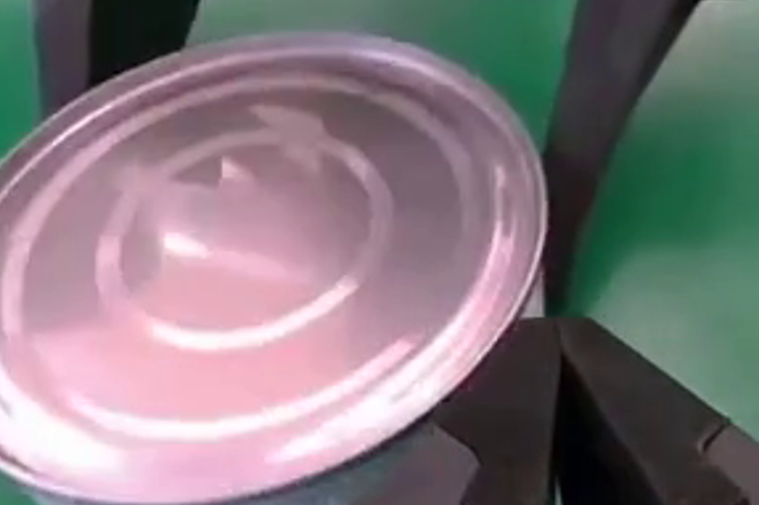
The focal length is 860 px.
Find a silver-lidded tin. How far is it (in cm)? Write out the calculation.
Position in the image: (239, 268)
Opposite edges: (34, 496), (425, 51)
Span in pixels = √((425 - 34)² + (496 - 51)²) = 592 px
True span ≈ 8.0 cm
Distance from the camera = focal length · true span / span in pixels = 860 · 8.0 / 592 = 11.6 cm
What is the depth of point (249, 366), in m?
0.109
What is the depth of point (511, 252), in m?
0.111
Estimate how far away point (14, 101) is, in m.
0.191
